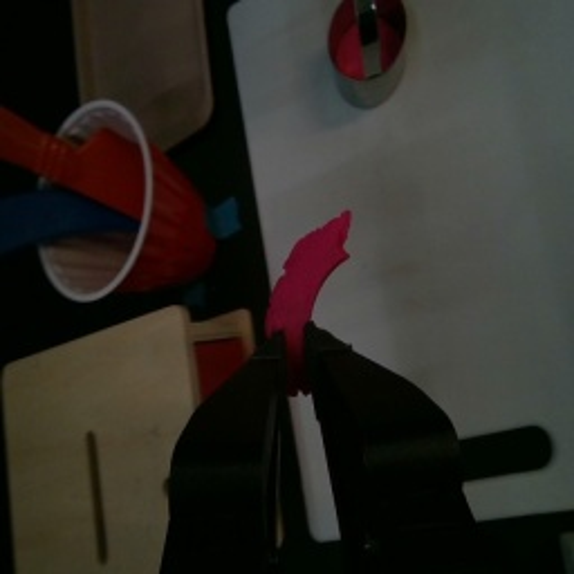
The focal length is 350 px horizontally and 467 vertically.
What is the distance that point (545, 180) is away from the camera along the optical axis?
0.738 ft

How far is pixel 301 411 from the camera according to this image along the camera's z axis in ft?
0.872

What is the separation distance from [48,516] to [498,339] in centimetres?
29.7

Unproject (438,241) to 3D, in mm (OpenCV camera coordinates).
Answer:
(105, -25, 242)

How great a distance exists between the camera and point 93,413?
0.203 m

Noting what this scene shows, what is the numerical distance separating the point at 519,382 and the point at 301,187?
7.09 inches

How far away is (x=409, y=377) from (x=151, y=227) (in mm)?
185

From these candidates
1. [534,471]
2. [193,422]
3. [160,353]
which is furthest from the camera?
[534,471]

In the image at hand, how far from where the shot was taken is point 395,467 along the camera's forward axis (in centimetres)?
7.1

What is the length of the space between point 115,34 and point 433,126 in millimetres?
288

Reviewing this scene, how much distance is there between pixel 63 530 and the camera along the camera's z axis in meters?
0.207

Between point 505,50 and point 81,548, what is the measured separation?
1.169 feet

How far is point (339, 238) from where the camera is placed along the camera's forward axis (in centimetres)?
13.4

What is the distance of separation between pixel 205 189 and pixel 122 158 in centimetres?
7.6

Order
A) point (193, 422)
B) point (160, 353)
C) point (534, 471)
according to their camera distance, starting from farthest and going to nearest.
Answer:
point (534, 471) → point (160, 353) → point (193, 422)

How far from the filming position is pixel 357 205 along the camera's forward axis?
258 mm

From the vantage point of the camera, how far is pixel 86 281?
0.737ft

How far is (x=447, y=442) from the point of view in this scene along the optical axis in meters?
0.072

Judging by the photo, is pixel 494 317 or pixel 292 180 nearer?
pixel 494 317

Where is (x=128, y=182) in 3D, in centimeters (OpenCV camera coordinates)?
(-10.6, -5.3, 23.5)

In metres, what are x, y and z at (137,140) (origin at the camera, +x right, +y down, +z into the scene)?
(-0.093, -0.069, 0.217)

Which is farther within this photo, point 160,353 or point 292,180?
point 292,180

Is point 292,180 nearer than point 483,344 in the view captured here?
No
